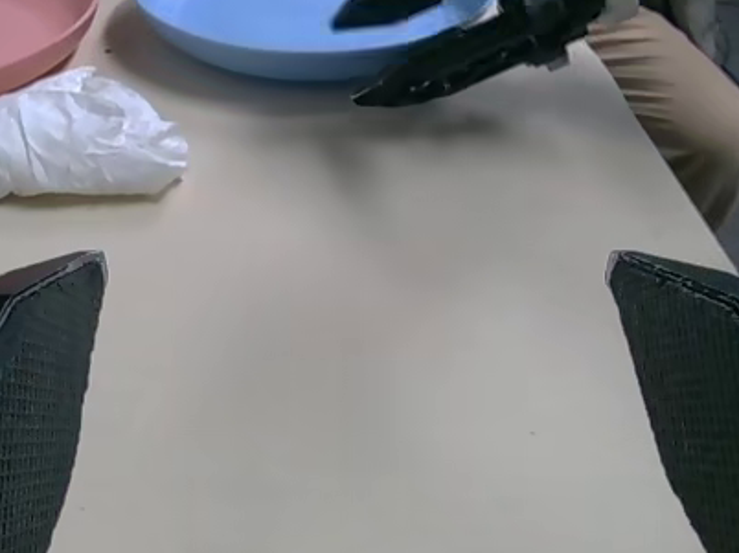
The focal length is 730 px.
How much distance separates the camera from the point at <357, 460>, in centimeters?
19.3 cm
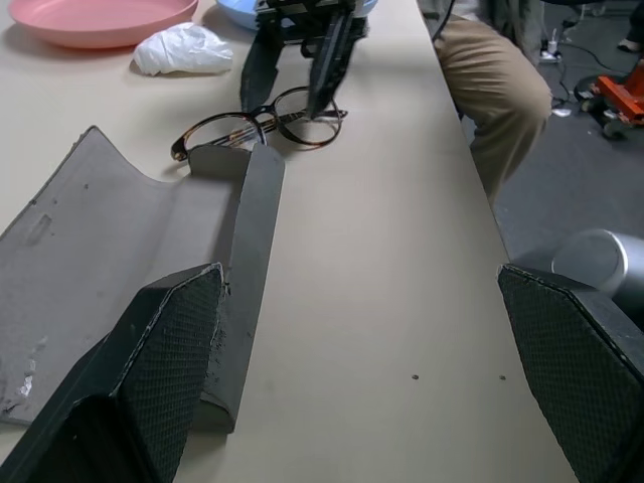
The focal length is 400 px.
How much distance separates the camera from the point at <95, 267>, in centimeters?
20.5 cm
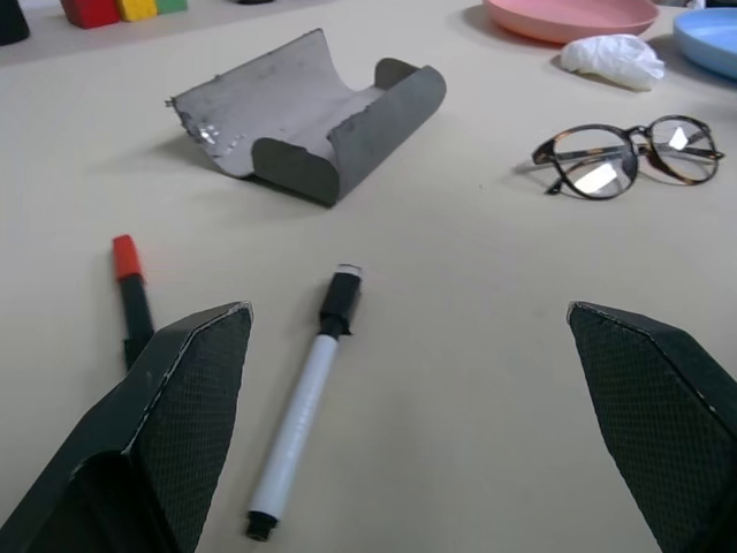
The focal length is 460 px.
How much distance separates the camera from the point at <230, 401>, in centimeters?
8.6 cm
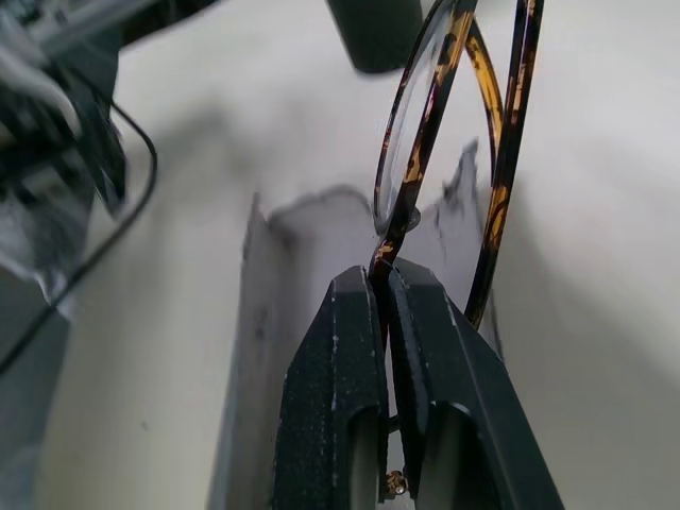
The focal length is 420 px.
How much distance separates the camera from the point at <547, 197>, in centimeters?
19.3 cm
